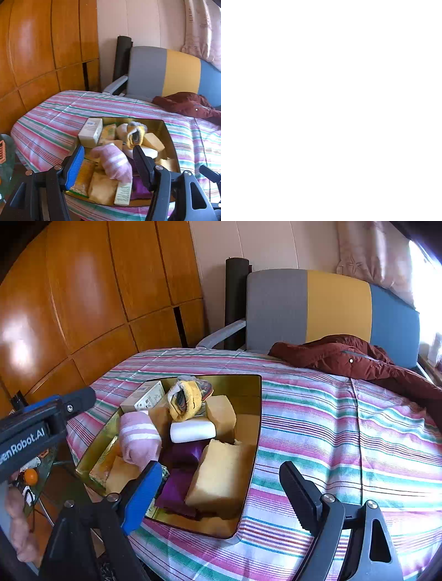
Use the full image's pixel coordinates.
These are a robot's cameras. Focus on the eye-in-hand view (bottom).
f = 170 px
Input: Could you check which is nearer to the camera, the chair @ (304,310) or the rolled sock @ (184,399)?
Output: rolled sock
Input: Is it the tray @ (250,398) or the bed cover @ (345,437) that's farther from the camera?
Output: tray
